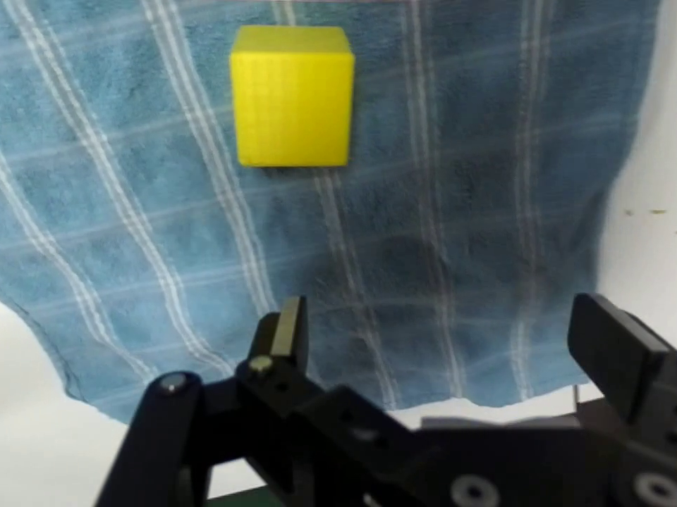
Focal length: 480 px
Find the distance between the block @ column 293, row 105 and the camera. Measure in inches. 8
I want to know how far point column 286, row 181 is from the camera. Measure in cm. 28
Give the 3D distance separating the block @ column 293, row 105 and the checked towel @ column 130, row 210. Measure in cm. 14
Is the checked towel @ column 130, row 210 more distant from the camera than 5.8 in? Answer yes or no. Yes
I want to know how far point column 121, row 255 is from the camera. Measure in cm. 31
